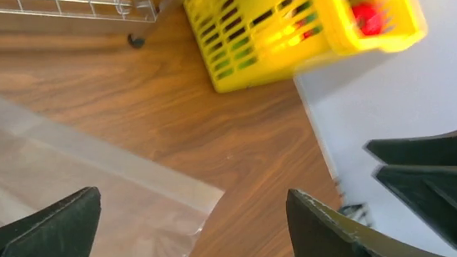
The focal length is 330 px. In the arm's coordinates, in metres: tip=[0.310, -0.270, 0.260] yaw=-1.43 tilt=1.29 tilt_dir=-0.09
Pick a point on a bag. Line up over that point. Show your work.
Bag: at (63, 189)
Going straight down, the gripper lands at: (50, 234)
Offset right in the picture ≈ 0.006 m
Offset up in the picture ≈ 0.047 m
Picture right, in the arm's axes = (cos(yaw), sin(yaw)) = (cos(-1.43), sin(-1.43)) = (0.140, -0.990)
Picture up, in the arm's axes = (-sin(yaw), cos(yaw)) = (0.990, 0.140)
Move = offset right × picture right + offset up × picture up = 0.006 × (0.140, -0.990) + 0.047 × (0.990, 0.140) = (0.047, 0.001) m
Goal = tip + move = (0.310, -0.270) + (0.047, 0.001) = (0.357, -0.269) m
Length of the move = √(0.047² + 0.001²) = 0.047 m
Already lined up (within 0.02 m)? 0.047 ≥ 0.02, so no
